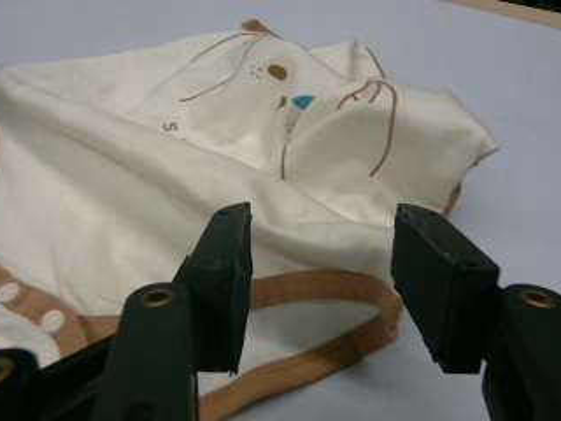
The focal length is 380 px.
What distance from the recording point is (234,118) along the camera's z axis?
0.732 feet

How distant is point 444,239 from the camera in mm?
80

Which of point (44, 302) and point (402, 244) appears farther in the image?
point (44, 302)

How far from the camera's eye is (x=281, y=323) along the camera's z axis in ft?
0.514

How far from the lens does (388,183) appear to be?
0.166 m

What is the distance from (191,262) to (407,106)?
0.113m

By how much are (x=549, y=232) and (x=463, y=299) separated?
0.156 m

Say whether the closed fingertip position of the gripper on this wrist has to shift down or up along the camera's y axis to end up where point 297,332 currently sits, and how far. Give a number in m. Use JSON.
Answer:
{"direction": "down", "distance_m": 0.043}

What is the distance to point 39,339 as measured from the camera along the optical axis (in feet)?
0.510

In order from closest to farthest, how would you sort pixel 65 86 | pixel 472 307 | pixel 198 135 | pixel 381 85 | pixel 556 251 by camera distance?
pixel 472 307, pixel 381 85, pixel 556 251, pixel 198 135, pixel 65 86

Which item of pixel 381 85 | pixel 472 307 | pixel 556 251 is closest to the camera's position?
pixel 472 307

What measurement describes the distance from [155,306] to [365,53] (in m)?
0.231

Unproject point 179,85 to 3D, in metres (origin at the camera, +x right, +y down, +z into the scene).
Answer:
(-0.067, -0.083, 0.254)

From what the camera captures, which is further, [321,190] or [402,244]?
[321,190]

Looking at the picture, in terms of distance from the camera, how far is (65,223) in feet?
0.628

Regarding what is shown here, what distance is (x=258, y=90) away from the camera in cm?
20.9

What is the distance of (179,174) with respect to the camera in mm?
169

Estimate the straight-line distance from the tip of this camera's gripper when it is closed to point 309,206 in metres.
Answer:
0.042

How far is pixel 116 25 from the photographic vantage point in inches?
12.33

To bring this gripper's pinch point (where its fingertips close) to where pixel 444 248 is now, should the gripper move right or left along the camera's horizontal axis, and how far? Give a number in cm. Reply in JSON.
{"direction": "right", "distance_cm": 2.1}

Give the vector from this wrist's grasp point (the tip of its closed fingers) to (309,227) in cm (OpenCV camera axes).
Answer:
(-0.1, 0.0, 3.3)

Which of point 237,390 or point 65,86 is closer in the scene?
point 237,390

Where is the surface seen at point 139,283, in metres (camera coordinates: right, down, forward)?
(-0.063, 0.032, 0.171)

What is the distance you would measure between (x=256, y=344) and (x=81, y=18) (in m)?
0.313

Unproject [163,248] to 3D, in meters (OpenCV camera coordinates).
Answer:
(-0.055, 0.018, 0.183)

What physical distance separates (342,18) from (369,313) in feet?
0.867

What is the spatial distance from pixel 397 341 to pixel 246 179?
0.300 feet
